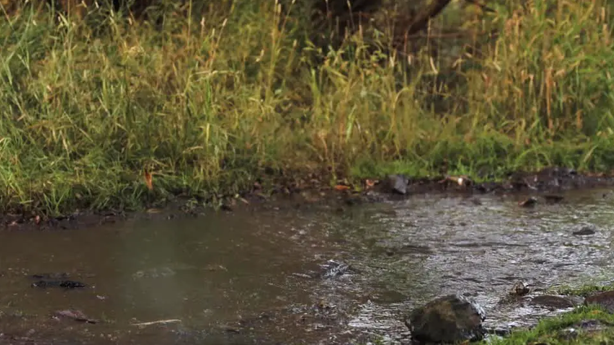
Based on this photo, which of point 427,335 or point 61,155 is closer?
point 427,335

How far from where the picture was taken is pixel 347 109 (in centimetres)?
702

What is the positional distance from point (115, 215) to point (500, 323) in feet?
8.96

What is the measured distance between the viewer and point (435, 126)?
24.5ft

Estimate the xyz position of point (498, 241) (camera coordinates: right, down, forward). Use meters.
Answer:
(0.99, 0.36, 5.18)

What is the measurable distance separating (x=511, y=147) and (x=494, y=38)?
1801 millimetres

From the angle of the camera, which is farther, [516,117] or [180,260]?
[516,117]

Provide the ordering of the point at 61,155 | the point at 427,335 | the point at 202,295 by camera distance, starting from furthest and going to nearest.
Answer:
the point at 61,155
the point at 202,295
the point at 427,335

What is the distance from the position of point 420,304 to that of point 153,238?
1769 millimetres

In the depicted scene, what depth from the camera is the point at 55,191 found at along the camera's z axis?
18.4ft

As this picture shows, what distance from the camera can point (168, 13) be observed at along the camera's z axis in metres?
7.85

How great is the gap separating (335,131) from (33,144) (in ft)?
6.74

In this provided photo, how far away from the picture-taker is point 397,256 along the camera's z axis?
4881mm

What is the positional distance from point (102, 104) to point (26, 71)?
27.3 inches

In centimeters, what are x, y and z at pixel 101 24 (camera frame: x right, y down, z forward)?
(-152, -109, 731)

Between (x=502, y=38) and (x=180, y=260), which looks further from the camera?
(x=502, y=38)

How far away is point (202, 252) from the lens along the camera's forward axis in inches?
194

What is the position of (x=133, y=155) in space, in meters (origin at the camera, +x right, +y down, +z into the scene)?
(-1.08, -0.10, 6.13)

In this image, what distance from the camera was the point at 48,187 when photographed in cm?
559

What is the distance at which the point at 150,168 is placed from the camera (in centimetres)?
604

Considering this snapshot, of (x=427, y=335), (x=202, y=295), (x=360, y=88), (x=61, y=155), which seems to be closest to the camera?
(x=427, y=335)

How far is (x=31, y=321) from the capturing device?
371 centimetres

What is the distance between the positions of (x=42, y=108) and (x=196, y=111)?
0.96 meters
